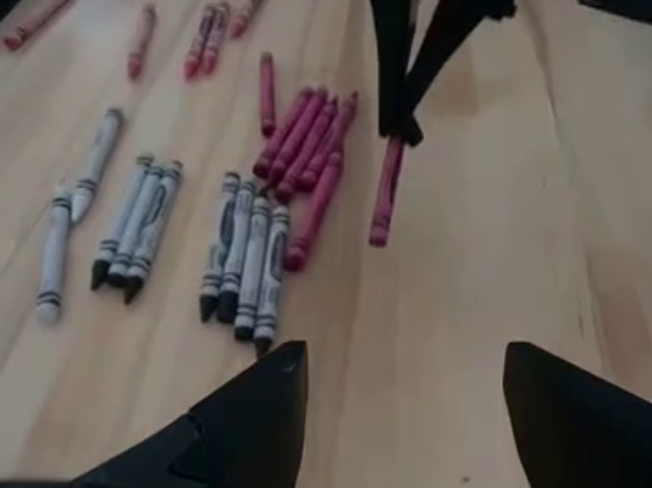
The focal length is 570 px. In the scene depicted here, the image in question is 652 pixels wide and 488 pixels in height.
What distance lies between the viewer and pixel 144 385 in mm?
233

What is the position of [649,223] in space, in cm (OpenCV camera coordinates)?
(17.0, -1.1, 28.8)

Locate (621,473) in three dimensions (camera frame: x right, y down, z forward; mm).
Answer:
(36, 28, 66)

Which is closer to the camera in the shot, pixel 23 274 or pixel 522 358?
pixel 522 358

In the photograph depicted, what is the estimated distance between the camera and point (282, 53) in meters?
0.400

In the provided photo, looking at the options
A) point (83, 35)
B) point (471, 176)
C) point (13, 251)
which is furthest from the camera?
point (83, 35)

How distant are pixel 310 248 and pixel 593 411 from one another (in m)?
0.212

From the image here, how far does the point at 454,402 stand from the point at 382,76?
0.472 feet

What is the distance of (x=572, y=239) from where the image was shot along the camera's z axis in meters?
0.281

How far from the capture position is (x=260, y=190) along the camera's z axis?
30.5 centimetres

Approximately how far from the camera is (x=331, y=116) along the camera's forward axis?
1.118ft

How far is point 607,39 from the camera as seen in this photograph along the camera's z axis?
0.411 meters

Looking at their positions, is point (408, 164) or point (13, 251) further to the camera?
point (408, 164)

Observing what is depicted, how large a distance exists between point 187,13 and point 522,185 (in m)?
0.283

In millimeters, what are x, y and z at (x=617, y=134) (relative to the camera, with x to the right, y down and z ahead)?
(178, -67, 337)

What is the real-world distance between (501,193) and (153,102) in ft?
0.713

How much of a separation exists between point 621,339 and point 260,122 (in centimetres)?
23.1

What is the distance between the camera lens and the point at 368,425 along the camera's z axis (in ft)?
0.717

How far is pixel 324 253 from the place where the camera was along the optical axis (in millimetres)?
278

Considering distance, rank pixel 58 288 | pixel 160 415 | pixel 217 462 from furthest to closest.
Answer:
pixel 58 288
pixel 160 415
pixel 217 462

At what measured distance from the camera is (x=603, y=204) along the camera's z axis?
297mm

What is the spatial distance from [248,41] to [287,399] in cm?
37.0

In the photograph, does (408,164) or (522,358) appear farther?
(408,164)
